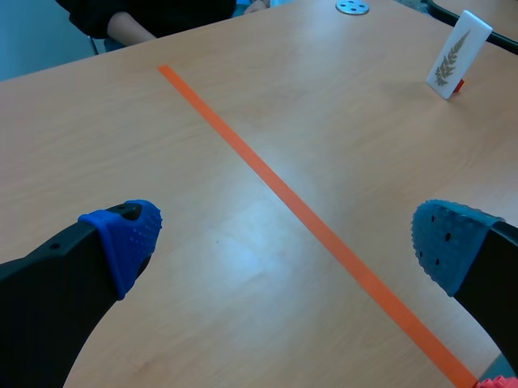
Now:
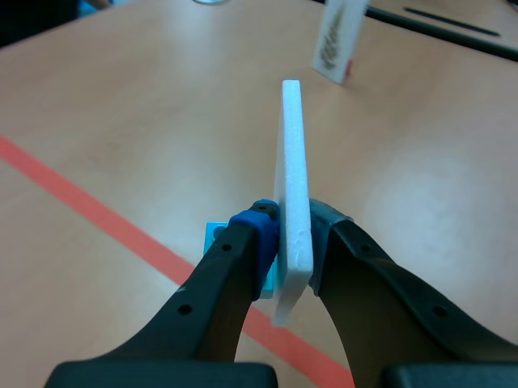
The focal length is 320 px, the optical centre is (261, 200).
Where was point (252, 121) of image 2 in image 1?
[363, 114]
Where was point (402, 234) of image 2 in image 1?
hidden
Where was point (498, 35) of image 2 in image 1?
out of view
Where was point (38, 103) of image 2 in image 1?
[209, 72]
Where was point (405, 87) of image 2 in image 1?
[511, 113]
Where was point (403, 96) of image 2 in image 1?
[506, 120]
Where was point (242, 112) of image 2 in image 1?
[356, 106]
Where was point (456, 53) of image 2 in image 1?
out of view
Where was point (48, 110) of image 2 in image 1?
[215, 77]
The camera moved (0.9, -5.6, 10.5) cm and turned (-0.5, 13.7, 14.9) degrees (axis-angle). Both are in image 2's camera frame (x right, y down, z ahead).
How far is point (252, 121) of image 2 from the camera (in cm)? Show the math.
Same point in image 1: (363, 114)
Lens distortion: small
Corrected for the turn = (363, 114) rotated by (0.5, -13.7, -14.9) degrees = (260, 101)
Parallax in y = 101 − 121 = -20 px
Pixels from centre = 101 − 200 = -99 px
Depth = (focal length × move down − pixels from centre × move ahead) / parallax = (320 × (-5.6) − (-99) × 10.5) / (-20) = (-1792 − (-1039.5)) / (-20) = -752.5 / (-20) = 37.6 cm
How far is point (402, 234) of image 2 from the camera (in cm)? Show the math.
Same point in image 1: hidden, so can't triangulate
Depth by eye ≈ 29.2 cm
